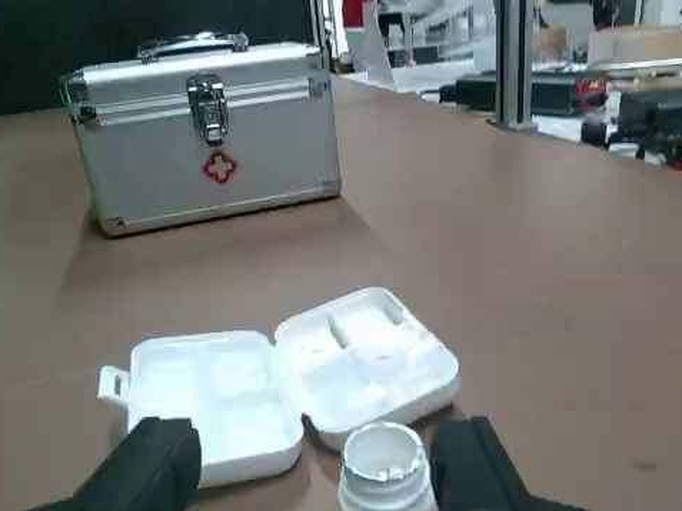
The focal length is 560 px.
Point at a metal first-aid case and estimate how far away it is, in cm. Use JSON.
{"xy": [222, 130], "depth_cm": 53.1}
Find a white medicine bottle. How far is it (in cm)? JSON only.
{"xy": [386, 500], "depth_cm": 16.9}
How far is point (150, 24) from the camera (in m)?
1.698
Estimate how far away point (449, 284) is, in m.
0.397
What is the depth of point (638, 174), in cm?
58.2
